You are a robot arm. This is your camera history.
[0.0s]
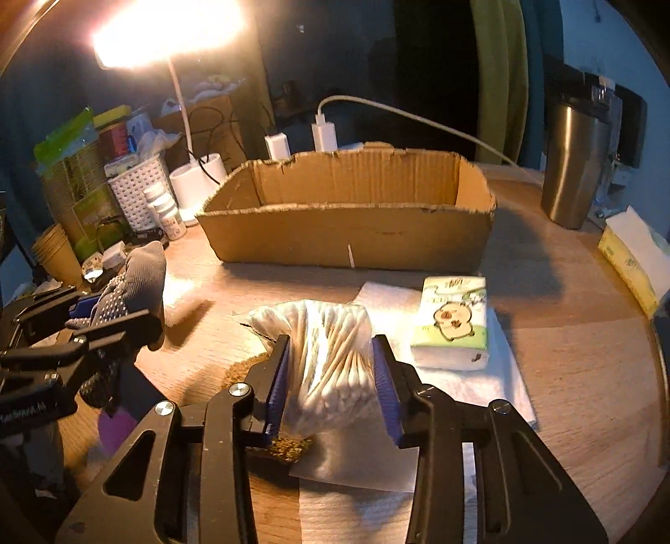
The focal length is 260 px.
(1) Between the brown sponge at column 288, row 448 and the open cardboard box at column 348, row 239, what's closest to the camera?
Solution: the brown sponge
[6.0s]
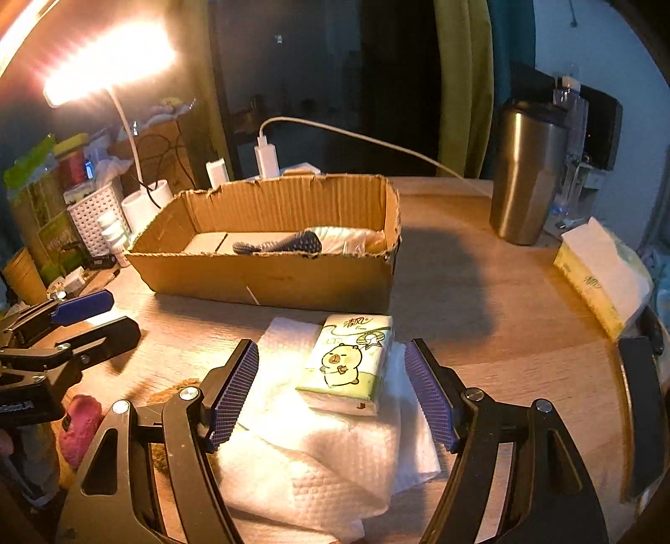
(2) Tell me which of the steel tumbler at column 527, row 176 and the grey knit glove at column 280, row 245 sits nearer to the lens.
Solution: the grey knit glove
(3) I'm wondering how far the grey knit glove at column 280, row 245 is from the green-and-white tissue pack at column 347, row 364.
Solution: approx. 8.4 cm
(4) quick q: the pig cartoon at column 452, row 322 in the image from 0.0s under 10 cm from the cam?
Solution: no
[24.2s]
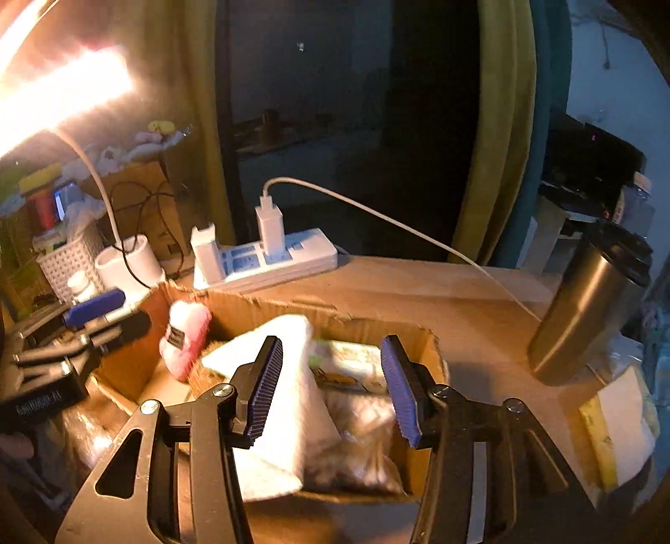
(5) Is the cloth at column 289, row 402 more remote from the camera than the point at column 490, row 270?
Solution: no
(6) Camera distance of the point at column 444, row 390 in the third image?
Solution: approx. 7.6 cm
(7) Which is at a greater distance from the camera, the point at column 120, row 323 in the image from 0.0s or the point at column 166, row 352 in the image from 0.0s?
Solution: the point at column 166, row 352 in the image from 0.0s
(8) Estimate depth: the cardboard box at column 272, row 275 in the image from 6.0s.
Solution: approx. 18.2 cm
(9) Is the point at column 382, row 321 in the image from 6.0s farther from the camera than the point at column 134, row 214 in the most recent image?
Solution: no
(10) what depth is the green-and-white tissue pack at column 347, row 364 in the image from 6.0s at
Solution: approx. 13.9 cm
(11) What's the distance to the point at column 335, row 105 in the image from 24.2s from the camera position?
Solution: approx. 54.0 cm
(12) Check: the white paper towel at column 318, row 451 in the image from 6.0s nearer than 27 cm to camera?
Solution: yes
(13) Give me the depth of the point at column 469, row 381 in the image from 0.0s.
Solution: approx. 12.4 cm
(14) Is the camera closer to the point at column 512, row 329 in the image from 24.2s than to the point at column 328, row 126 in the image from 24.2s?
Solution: yes
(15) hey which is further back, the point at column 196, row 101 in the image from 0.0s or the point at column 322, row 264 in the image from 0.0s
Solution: the point at column 196, row 101 in the image from 0.0s
